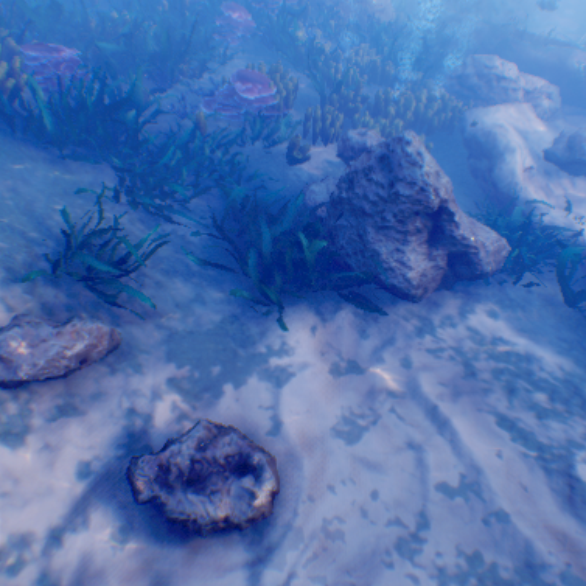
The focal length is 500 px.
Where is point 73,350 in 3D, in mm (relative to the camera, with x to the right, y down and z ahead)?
(-2090, 523, 5050)

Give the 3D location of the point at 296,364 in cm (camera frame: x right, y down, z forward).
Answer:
(6, 84, 618)

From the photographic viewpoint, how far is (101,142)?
7.43 metres

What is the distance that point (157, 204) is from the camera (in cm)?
740

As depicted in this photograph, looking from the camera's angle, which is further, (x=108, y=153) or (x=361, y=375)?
(x=108, y=153)

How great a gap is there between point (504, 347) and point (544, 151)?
584 centimetres

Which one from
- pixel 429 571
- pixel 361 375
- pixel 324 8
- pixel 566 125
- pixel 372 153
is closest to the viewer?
pixel 429 571

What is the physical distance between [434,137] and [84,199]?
775 cm

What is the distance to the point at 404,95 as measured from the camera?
1061 centimetres

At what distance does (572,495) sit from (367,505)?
187cm

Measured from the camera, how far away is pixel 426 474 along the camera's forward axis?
488 cm

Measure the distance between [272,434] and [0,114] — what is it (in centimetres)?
586

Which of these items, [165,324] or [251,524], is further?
[165,324]

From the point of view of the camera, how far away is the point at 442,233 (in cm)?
682

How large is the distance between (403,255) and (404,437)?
248cm

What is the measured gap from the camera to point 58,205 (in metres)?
6.80

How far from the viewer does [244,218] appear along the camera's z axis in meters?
7.61

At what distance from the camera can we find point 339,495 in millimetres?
4802

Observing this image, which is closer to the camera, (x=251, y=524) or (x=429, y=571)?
(x=429, y=571)

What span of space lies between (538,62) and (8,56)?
12.5 metres

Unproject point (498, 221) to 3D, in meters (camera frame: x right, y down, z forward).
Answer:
(3.61, -1.28, 8.39)

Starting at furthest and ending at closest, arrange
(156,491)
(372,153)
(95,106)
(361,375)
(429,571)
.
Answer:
(95,106), (372,153), (361,375), (156,491), (429,571)

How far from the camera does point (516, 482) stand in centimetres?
468
